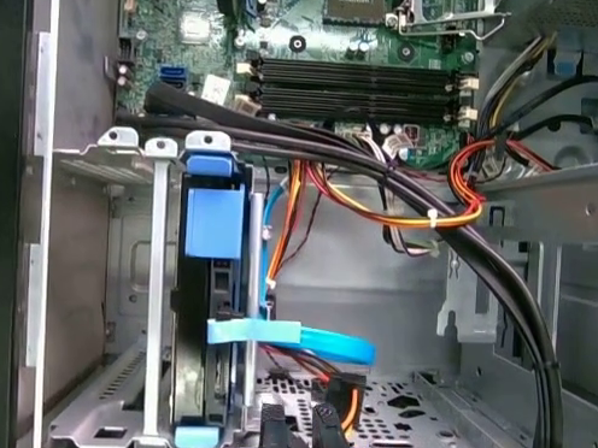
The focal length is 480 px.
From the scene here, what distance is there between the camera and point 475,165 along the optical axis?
0.32 metres

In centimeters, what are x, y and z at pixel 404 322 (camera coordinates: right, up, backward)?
(7.6, -7.1, -34.9)

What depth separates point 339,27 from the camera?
1.078ft

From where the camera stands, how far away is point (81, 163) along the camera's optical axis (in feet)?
0.66

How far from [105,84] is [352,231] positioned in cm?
19.2

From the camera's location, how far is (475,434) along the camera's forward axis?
9.53 inches

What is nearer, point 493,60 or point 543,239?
point 543,239

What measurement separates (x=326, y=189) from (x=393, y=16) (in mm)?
149

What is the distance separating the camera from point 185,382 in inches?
7.19

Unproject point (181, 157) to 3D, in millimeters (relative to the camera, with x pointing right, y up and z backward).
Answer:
(-46, 26, -183)

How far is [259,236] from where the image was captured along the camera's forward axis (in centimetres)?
19.4

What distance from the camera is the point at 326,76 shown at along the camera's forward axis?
0.32 m

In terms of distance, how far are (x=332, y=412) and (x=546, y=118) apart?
29.7cm

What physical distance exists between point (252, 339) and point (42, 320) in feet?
0.25

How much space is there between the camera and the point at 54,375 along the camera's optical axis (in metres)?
0.22

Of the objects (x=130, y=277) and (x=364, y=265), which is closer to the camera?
(x=130, y=277)

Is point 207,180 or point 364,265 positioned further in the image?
point 364,265

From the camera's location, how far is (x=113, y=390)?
0.23 m

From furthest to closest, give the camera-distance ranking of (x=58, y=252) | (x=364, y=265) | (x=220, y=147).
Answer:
(x=364, y=265), (x=58, y=252), (x=220, y=147)

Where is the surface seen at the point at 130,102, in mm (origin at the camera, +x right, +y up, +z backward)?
(-113, 81, -315)

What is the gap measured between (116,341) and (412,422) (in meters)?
0.20

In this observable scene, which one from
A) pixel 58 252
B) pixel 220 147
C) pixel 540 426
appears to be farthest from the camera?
pixel 58 252

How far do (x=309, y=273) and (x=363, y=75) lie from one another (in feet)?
0.46
